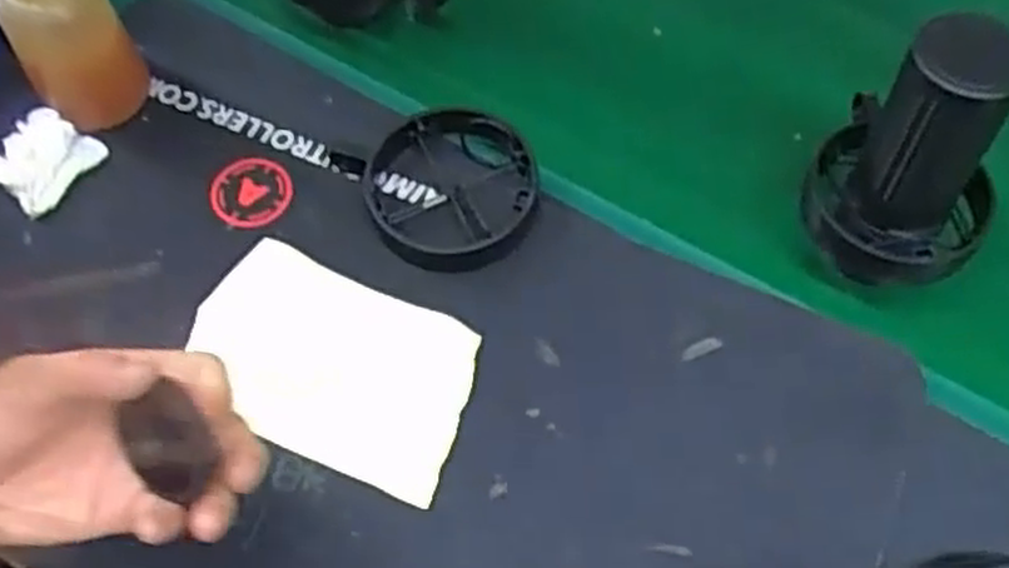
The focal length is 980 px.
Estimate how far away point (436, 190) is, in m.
0.572
